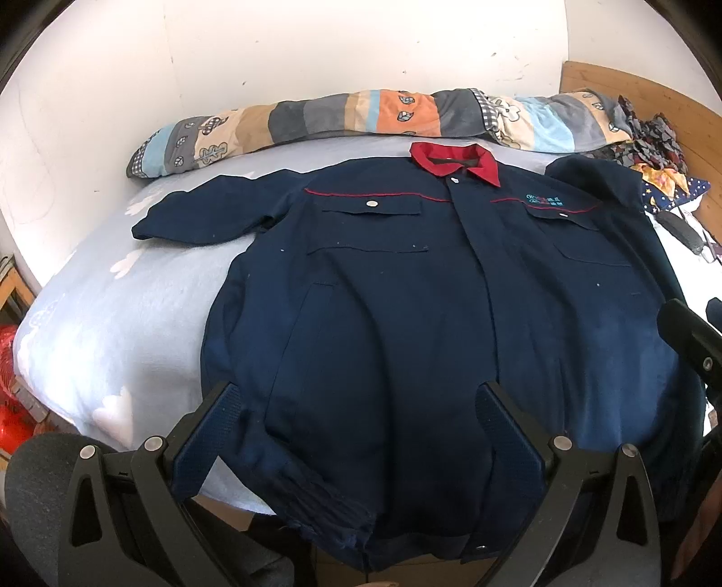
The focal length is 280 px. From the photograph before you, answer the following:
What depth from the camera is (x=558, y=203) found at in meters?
0.342

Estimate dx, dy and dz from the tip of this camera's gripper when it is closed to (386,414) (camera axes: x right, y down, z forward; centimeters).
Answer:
(1.8, 3.8, 4.0)

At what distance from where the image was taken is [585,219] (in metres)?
0.299

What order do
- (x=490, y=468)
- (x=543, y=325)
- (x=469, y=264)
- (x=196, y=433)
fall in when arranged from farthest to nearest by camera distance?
(x=469, y=264) → (x=543, y=325) → (x=490, y=468) → (x=196, y=433)

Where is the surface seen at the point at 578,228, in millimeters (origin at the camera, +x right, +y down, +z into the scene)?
(301, -101, 283)

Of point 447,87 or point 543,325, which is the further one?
point 447,87

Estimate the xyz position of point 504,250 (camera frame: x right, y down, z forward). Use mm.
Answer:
(150, -54, 255)

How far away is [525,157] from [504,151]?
6.1 cm

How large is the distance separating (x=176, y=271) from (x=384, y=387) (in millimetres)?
311

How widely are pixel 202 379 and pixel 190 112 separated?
1.526 m

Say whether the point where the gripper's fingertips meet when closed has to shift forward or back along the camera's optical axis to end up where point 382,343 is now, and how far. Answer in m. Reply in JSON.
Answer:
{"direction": "forward", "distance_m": 0.071}

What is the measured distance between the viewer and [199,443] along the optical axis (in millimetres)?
71

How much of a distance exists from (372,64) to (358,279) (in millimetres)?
1225

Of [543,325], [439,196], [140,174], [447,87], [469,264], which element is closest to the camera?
[543,325]

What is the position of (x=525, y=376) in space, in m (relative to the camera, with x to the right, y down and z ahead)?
(0.120, 0.053, 0.169)

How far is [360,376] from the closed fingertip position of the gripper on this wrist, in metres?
0.061

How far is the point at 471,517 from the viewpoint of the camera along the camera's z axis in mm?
122

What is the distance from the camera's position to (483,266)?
24.9cm

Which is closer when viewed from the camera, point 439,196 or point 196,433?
point 196,433

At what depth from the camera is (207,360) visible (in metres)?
0.198

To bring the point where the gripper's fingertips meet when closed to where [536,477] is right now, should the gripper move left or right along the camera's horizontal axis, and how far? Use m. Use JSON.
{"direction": "right", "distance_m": 0.051}

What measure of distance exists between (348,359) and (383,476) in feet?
0.286

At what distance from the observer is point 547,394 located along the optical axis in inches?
6.08

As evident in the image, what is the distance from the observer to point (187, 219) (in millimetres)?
378

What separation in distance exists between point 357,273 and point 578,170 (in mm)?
449

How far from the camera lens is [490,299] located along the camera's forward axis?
0.718 feet

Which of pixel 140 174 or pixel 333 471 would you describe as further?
pixel 140 174
